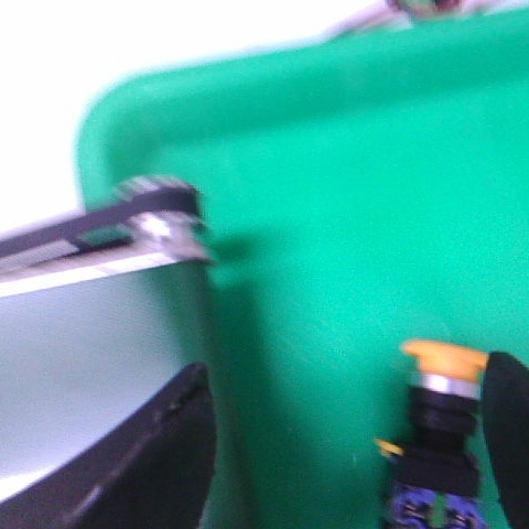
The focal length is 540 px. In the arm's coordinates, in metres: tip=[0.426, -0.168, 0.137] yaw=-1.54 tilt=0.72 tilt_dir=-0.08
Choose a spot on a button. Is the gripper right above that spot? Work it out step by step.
Button: at (440, 419)
Going straight down, the gripper lands at: (330, 428)
Error right in the picture ≈ 0.039 m
Error up in the picture ≈ 0.002 m
Picture right, in the arm's axes = (cos(yaw), sin(yaw)) = (cos(-1.54), sin(-1.54)) = (0.031, -1.000)
Picture up, in the arm's axes = (-sin(yaw), cos(yaw)) = (1.000, 0.031)
Move = error right * picture right + error up * picture up = 0.039 * (0.031, -1.000) + 0.002 * (1.000, 0.031) = (0.003, -0.039) m
Goal = tip + move = (0.426, -0.168) + (0.003, -0.039) = (0.429, -0.207) m
Length of the move = sqrt(0.003^2 + (-0.039)^2) = 0.039 m
Lined up (within 0.02 m)? 0.039 >= 0.02, so no
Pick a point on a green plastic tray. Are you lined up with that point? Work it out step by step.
Green plastic tray: at (434, 165)
Going straight down, the gripper lands at: (330, 428)
Error right in the picture ≈ 0.053 m
Error up in the picture ≈ 0.122 m
Picture right, in the arm's axes = (cos(yaw), sin(yaw)) = (cos(-1.54), sin(-1.54)) = (0.031, -1.000)
Picture up, in the arm's axes = (-sin(yaw), cos(yaw)) = (1.000, 0.031)
Move = error right * picture right + error up * picture up = 0.053 * (0.031, -1.000) + 0.122 * (1.000, 0.031) = (0.124, -0.049) m
Goal = tip + move = (0.426, -0.168) + (0.124, -0.049) = (0.550, -0.217) m
Length of the move = sqrt(0.124^2 + (-0.049)^2) = 0.133 m
Lined up (within 0.02 m)? 0.133 >= 0.02, so no
